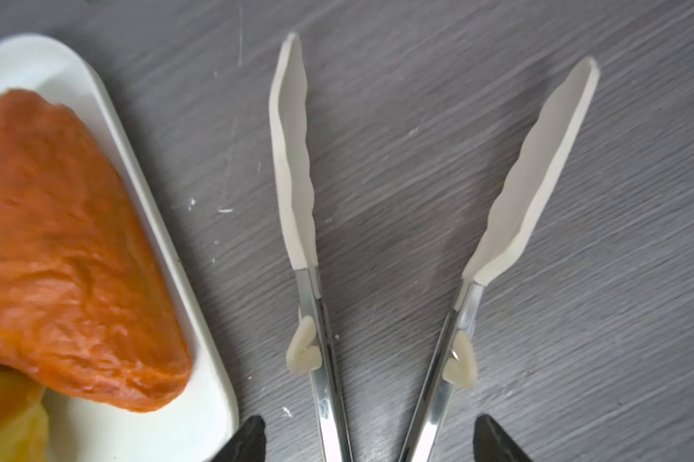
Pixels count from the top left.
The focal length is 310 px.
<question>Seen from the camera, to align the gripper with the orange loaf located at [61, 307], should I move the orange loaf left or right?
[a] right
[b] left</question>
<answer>[a] right</answer>
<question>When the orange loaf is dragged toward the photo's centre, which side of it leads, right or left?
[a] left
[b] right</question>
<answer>[b] right</answer>
